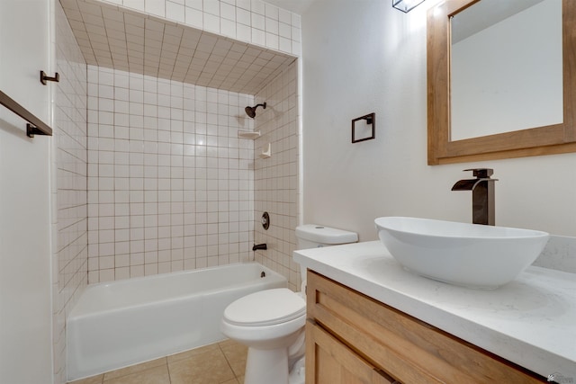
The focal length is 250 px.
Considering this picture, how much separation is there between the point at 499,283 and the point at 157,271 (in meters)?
2.48

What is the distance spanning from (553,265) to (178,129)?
8.54 ft

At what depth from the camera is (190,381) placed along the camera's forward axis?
1.47m

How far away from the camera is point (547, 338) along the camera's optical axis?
15.1 inches

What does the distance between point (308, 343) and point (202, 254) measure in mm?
1893

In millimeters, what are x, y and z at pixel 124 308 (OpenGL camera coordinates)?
(-1066, -758, -1658)

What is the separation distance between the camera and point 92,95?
2105 millimetres

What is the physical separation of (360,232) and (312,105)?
0.98 meters

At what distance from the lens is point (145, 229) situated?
2289 mm

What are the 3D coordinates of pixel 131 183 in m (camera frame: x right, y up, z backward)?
(-1.38, 0.08, -2.25)

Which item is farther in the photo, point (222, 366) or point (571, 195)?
point (222, 366)

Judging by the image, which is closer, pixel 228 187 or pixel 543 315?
pixel 543 315

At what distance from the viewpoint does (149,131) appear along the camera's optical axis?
2.31 meters

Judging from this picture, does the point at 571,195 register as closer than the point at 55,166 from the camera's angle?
Yes

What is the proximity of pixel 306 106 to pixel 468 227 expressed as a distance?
142cm

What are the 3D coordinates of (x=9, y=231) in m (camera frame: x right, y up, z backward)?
(-0.96, -0.14, -0.88)

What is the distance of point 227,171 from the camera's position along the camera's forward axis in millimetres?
2643

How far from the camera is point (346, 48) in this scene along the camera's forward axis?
1.53 metres

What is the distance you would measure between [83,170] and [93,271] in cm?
83

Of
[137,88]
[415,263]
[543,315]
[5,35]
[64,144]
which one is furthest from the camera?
[137,88]

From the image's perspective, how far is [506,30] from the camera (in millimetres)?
876

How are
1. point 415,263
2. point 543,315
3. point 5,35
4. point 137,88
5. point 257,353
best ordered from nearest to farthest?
point 543,315, point 415,263, point 5,35, point 257,353, point 137,88

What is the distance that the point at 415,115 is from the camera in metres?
1.13
